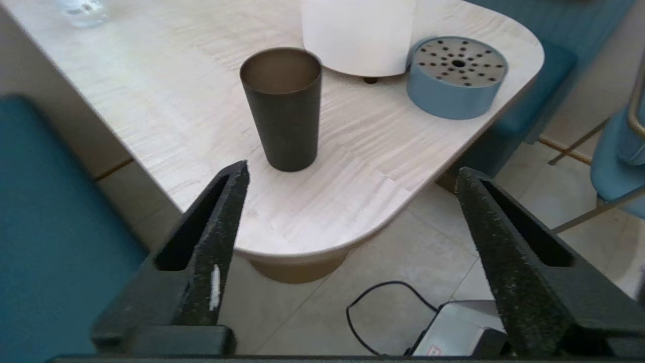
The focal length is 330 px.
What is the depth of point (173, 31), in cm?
66.2
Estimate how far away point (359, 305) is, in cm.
102.8
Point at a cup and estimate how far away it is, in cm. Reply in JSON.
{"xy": [280, 72], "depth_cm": 36.0}
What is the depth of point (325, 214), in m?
0.378
